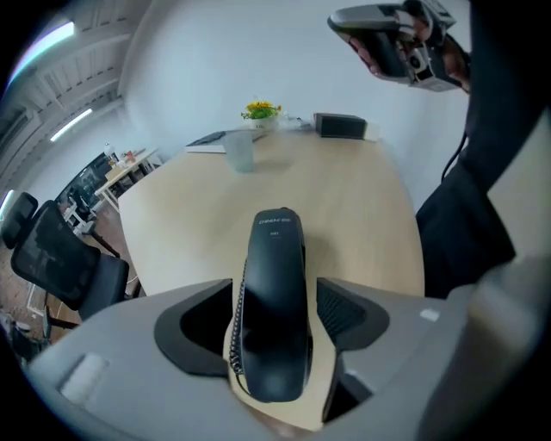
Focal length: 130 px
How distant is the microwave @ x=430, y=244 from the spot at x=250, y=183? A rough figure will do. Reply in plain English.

The camera can't see the microwave from here.

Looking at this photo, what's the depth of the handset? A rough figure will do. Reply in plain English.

Roughly 11cm.

